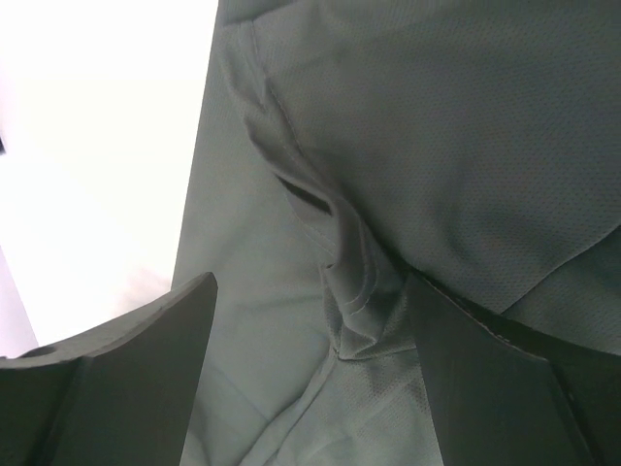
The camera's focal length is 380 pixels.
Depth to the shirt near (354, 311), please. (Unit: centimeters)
Around 15.9 centimeters.
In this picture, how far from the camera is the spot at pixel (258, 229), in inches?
I'd say 7.4 inches.
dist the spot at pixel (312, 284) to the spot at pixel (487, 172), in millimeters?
Around 92 millimeters.
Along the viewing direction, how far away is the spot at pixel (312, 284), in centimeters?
The camera is 18.1 centimeters from the spot at pixel (312, 284).
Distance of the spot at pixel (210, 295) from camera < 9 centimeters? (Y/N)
N
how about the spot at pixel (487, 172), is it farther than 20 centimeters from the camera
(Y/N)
N
